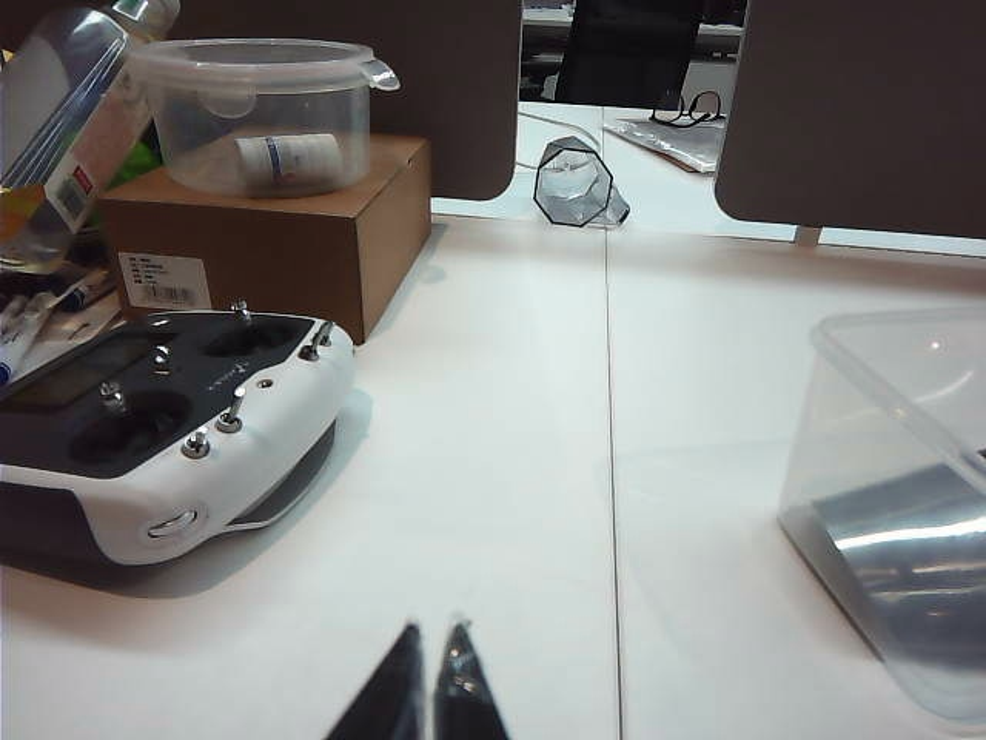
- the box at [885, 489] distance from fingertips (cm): 26
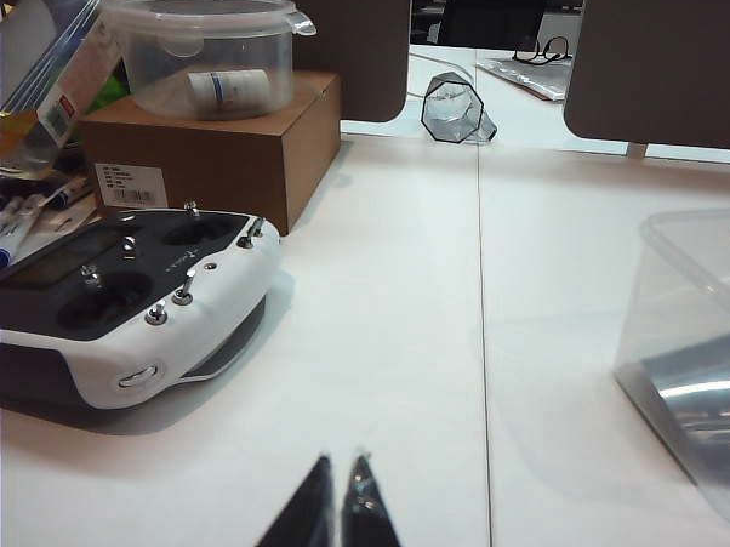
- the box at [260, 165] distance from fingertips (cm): 39
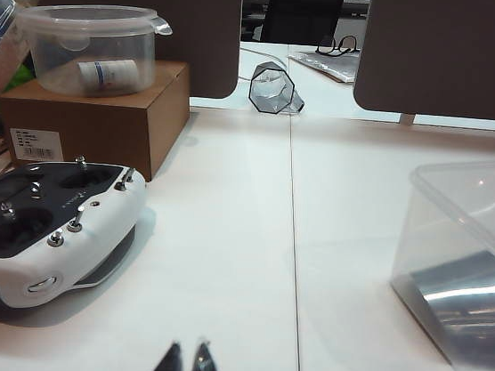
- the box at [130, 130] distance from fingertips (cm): 39
